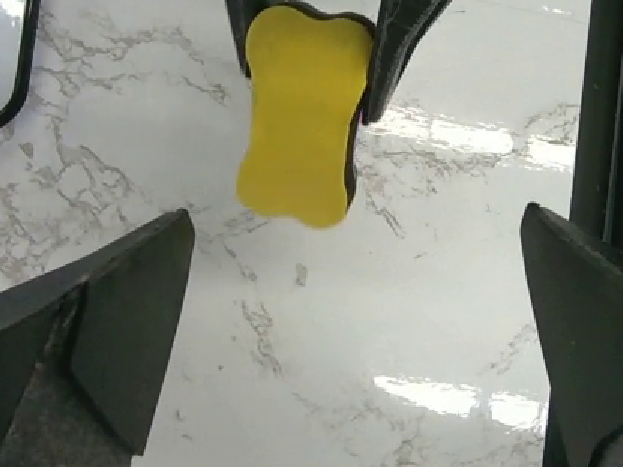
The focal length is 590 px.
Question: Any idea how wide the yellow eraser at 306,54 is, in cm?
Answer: 3.1

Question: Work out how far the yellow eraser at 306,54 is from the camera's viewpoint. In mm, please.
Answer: 172

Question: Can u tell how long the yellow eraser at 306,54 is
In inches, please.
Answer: 2.4

